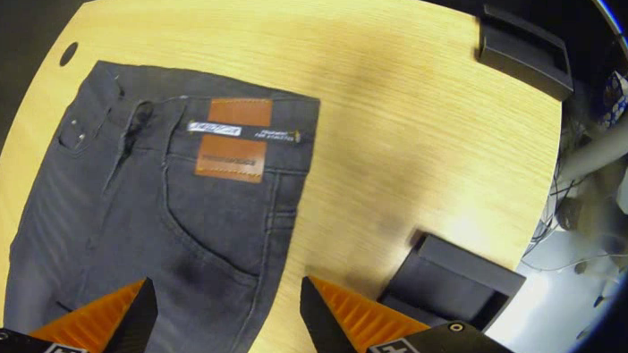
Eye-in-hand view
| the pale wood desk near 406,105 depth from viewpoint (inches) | 6.7 |
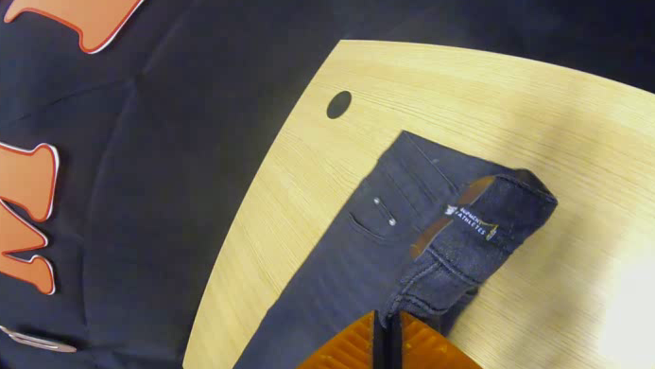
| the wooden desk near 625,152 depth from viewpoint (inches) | 6.1 |
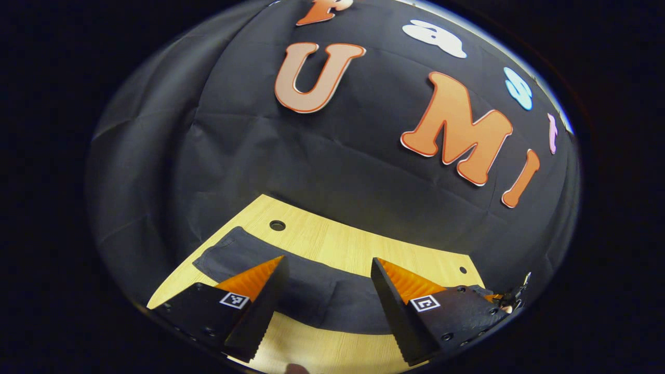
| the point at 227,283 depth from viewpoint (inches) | 3.3 |
